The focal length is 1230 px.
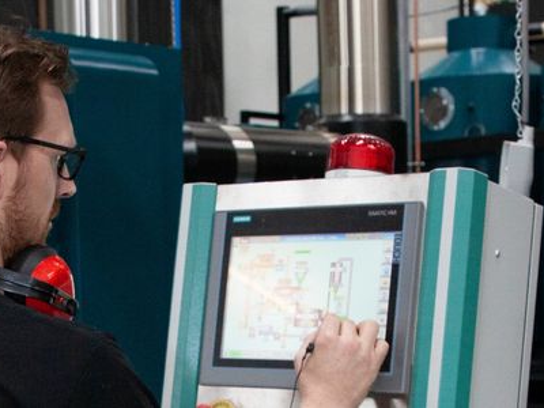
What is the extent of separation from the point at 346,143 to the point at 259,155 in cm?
106

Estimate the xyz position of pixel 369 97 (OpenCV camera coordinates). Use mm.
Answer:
(236, -260, 2981)

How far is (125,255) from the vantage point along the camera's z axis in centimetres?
198

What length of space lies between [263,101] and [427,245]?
4.14 meters

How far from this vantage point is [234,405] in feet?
4.95

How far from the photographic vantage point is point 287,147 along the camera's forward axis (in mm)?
2637

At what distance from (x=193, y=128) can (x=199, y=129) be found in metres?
0.01

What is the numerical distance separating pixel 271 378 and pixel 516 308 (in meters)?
0.30

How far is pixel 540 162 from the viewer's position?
13.5 ft

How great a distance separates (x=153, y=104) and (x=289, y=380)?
2.37 ft

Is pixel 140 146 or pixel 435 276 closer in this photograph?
pixel 435 276

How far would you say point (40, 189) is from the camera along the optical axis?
1340 mm

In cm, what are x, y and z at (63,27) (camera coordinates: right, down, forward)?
(-37, -31, 220)

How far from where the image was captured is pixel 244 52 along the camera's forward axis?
5290 mm

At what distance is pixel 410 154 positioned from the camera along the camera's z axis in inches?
118

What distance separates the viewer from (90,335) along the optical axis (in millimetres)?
1231

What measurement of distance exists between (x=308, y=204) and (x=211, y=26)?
141 inches

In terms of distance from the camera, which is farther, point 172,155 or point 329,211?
point 172,155

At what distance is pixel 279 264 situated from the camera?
4.92ft

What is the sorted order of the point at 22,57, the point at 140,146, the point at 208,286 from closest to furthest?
1. the point at 22,57
2. the point at 208,286
3. the point at 140,146

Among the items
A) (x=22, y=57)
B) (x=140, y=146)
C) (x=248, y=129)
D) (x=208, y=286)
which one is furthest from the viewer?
(x=248, y=129)

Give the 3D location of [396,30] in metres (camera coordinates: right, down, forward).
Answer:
(0.32, -0.44, 3.11)

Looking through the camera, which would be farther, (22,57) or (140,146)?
(140,146)
